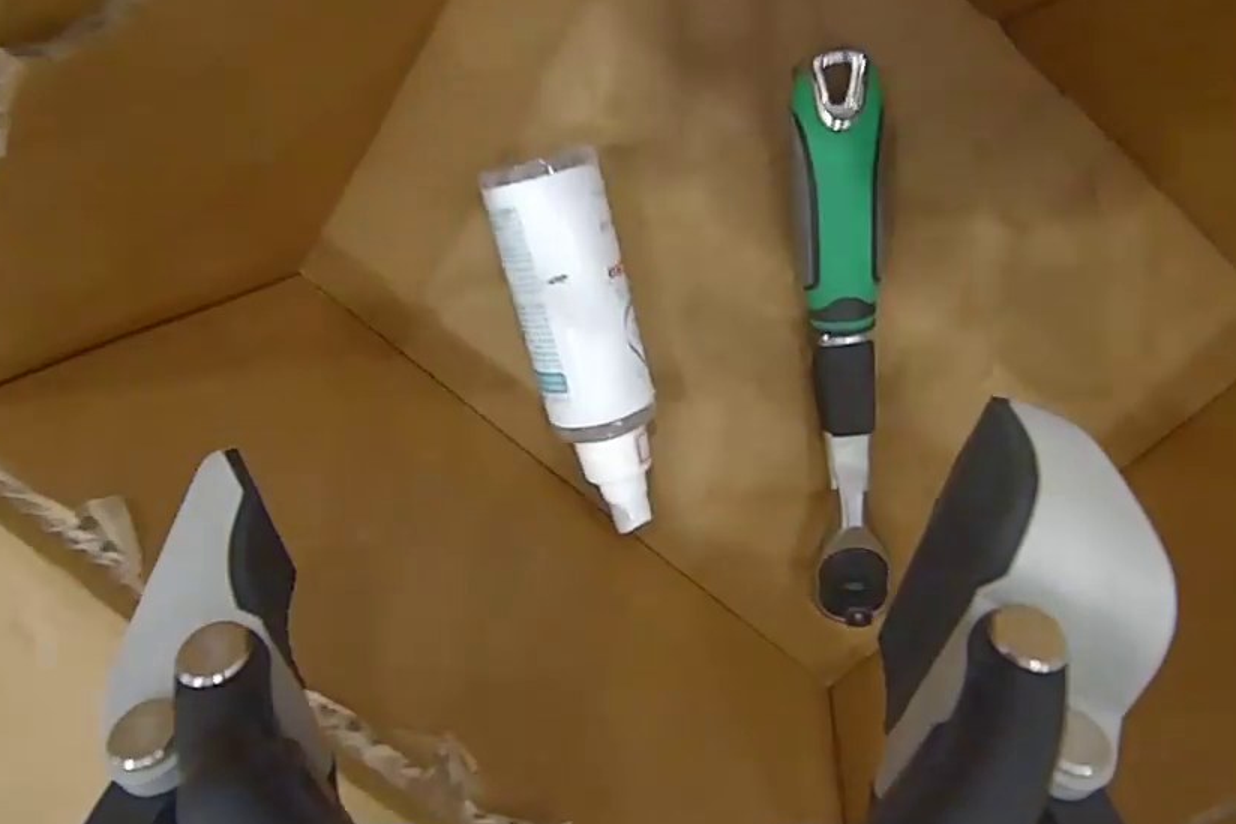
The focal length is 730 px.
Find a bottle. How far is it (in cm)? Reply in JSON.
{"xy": [546, 210], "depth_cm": 22.9}
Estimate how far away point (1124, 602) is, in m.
0.076
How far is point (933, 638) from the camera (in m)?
0.089
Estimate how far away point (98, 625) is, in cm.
15.8
